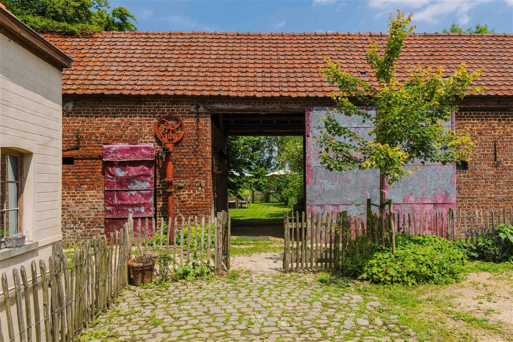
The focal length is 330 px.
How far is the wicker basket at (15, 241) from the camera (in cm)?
524.2
